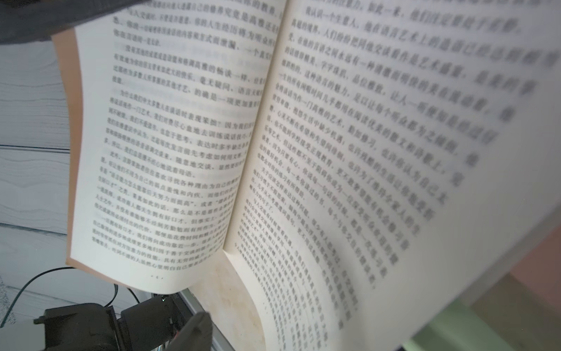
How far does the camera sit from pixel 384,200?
Approximately 97mm.
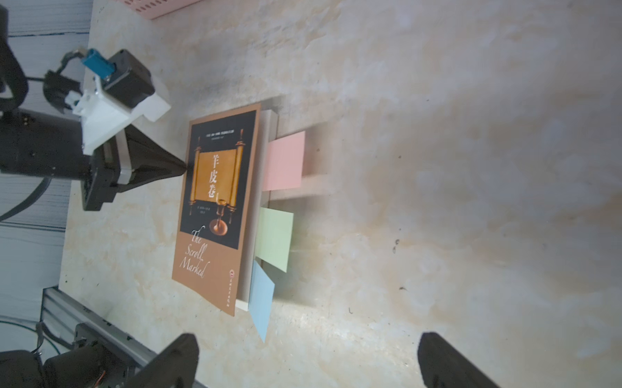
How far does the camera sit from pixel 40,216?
Approximately 520mm.
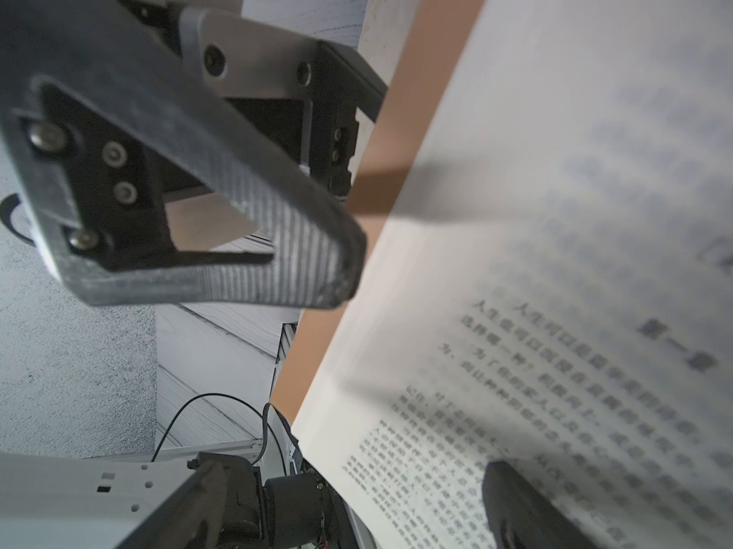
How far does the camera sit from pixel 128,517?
Approximately 222mm.
